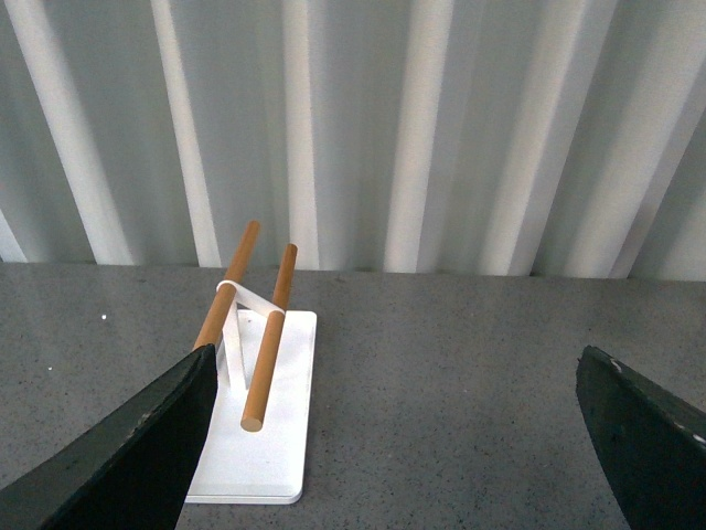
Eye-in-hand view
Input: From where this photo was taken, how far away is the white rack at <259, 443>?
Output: 41 centimeters.
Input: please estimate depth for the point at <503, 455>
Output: 41 centimeters.
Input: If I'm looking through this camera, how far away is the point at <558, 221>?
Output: 67 centimeters.
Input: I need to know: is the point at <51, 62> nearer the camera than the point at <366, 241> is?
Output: Yes.
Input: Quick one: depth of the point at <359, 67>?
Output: 54 centimeters.
